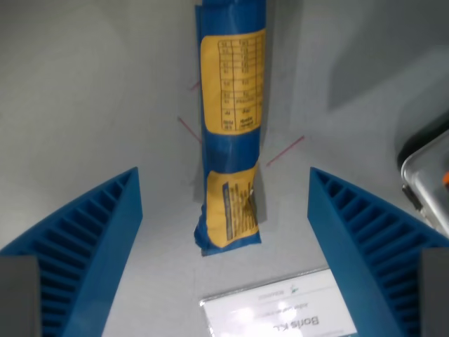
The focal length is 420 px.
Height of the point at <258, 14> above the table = 3 cm
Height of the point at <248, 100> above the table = 3 cm
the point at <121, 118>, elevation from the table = 0 cm
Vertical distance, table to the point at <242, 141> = 3 cm
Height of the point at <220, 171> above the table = 3 cm
